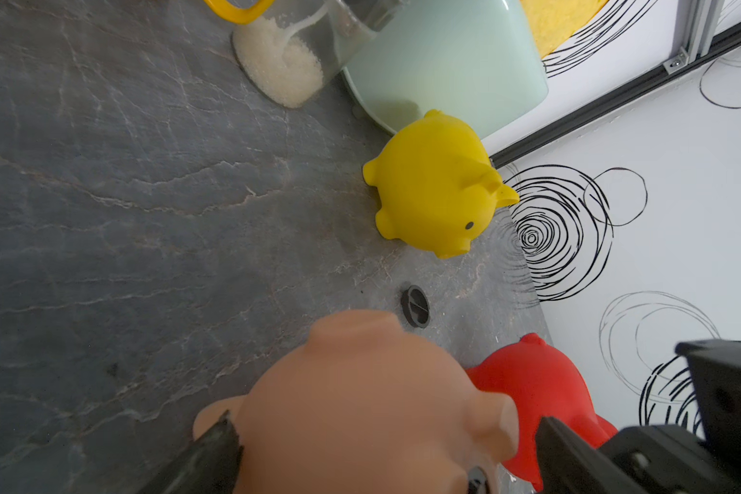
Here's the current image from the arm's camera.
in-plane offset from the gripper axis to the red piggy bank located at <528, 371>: Right: 13 cm, down: 14 cm.
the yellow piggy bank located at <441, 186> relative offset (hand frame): Right: 4 cm, up: 1 cm, forward: 18 cm.
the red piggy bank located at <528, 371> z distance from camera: 29 cm.
